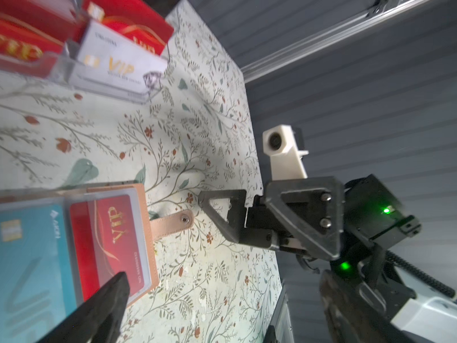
To reach the red credit card at (105,237), does the teal credit card at (12,297) need to go left or right, judging by the image?
Answer:
right
Which is true of the teal credit card at (12,297) compared with the red credit card at (105,237): it is farther from the camera, or it is closer to the camera?
Answer:
closer
What vertical direction in the picture is the red credit card at (105,237) from the teal credit card at (12,297), up or down?
Answer:
up
